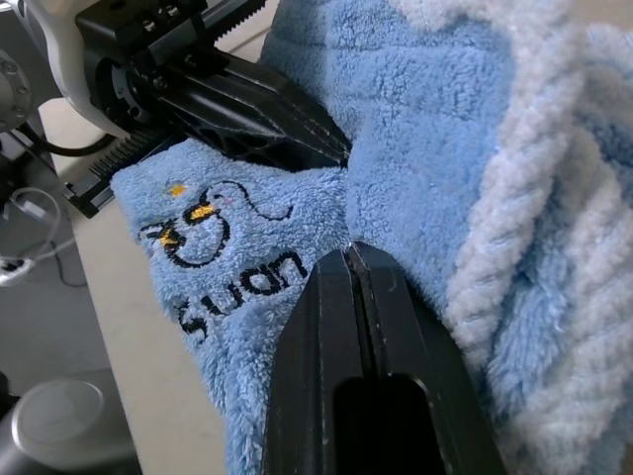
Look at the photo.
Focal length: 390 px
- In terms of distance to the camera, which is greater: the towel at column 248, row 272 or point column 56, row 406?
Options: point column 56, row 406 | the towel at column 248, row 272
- point column 56, row 406
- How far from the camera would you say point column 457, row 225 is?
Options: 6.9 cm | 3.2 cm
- 6.9 cm
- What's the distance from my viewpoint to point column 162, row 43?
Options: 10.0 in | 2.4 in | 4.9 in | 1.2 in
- 4.9 in
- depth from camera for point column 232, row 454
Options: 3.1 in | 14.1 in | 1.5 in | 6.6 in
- 3.1 in
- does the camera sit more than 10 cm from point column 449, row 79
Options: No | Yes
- No
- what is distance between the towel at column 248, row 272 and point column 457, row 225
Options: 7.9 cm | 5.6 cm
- 5.6 cm
